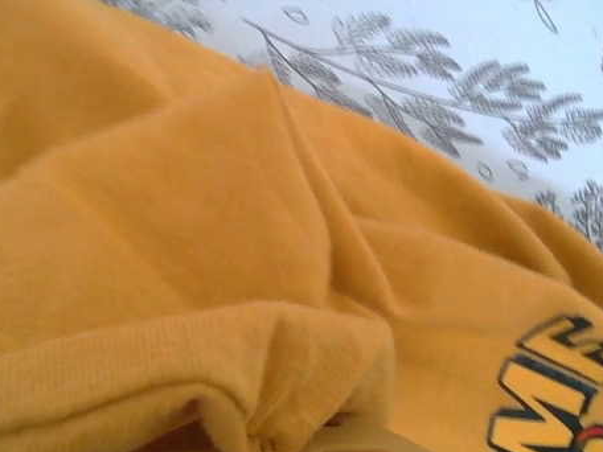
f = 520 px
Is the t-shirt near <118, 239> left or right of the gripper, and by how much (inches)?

left: 1.1

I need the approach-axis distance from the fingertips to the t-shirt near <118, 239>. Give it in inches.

0.5

